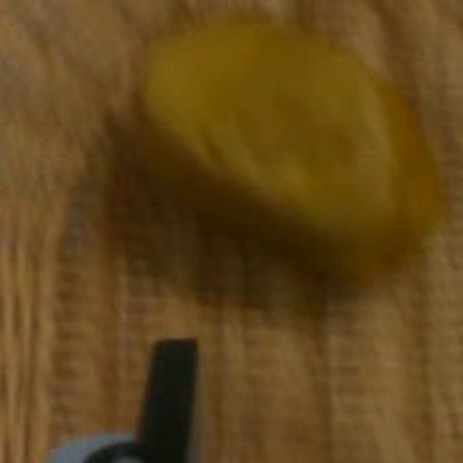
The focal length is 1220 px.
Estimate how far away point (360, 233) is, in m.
0.313
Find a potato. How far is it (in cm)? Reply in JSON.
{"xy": [271, 128], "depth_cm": 31.1}
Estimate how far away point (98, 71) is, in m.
0.379
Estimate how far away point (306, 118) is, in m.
0.310
